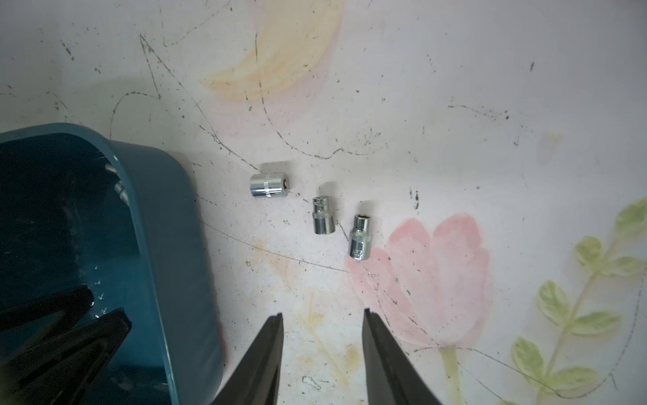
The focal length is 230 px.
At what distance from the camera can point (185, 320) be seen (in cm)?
16.3

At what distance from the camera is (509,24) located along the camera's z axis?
5.69 inches

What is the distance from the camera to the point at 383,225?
0.176 metres

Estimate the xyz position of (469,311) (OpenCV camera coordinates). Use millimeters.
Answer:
(114, 80, 172)

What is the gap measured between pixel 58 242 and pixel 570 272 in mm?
425

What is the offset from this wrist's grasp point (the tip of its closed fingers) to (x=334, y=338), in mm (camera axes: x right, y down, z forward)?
(12, 61, 101)

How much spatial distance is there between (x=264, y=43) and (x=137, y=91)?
12.1cm

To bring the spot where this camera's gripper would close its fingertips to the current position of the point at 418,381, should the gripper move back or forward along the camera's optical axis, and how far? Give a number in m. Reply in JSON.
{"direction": "back", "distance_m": 0.034}

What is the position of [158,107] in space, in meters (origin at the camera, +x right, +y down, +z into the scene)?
(-0.139, -0.073, 0.196)

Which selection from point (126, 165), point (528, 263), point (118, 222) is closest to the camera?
point (126, 165)

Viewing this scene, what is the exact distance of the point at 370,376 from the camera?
0.085 metres

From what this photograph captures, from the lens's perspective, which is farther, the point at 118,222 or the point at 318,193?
the point at 118,222

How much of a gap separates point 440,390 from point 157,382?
0.888ft

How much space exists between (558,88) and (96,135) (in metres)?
0.283

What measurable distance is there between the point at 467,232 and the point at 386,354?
5.16 inches

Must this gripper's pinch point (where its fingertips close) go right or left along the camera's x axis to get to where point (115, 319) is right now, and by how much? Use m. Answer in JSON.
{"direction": "left", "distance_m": 0.128}

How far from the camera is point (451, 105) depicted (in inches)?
6.16

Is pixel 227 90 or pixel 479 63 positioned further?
pixel 227 90

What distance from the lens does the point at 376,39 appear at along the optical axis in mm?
159

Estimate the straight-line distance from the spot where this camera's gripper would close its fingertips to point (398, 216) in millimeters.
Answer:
105

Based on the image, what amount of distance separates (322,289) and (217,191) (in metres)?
0.119

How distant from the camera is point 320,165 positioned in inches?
7.01

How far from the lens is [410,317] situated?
18.1 cm

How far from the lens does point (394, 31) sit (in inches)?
6.17

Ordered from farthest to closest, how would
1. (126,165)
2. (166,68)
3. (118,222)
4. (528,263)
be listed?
(118,222)
(166,68)
(528,263)
(126,165)

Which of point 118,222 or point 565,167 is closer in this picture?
point 565,167

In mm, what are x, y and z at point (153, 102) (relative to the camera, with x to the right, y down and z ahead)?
(-144, -77, 196)
